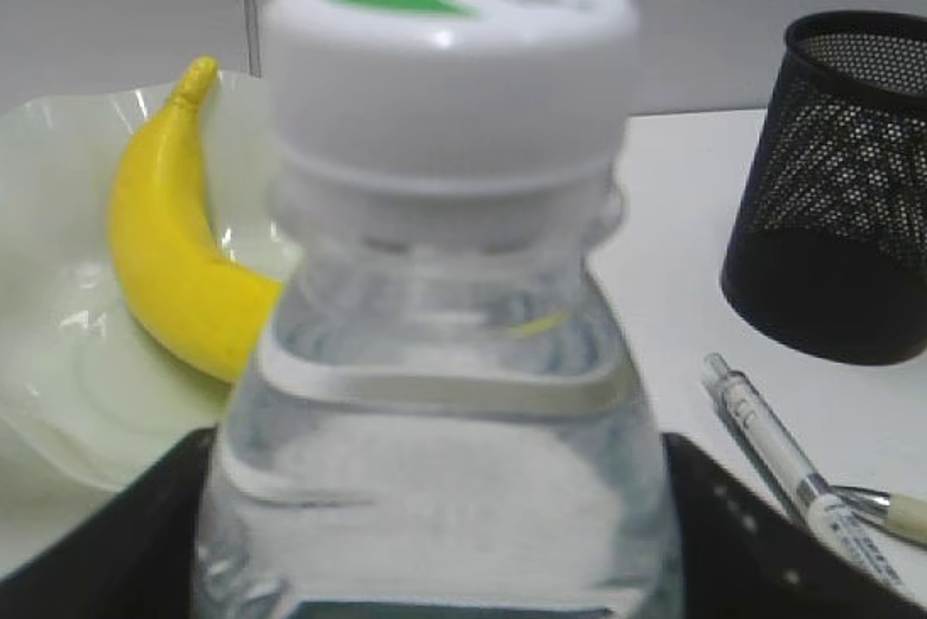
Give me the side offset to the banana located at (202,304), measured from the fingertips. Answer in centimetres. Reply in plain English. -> The lateral offset of the banana located at (202,304) from the gripper fingertips is 6.8 cm left.
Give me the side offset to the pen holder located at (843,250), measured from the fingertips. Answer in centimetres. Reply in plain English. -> The lateral offset of the pen holder located at (843,250) from the gripper fingertips is 13.8 cm right.
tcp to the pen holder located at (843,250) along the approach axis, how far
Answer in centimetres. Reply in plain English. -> Ignoring sideways offset, the pen holder located at (843,250) is ahead of the fingertips along the approach axis by 16.3 cm.
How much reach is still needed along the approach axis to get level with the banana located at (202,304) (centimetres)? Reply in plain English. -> The fingertips would draw even with the banana located at (202,304) after a forward move of 13.2 cm.
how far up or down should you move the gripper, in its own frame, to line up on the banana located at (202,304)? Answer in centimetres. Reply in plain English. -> In the tool frame, the vertical correction needed to align with the banana located at (202,304) is 2.6 cm down.
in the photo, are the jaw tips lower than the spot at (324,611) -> No.
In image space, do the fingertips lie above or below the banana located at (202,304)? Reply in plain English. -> The fingertips appear below the banana located at (202,304) in the image.
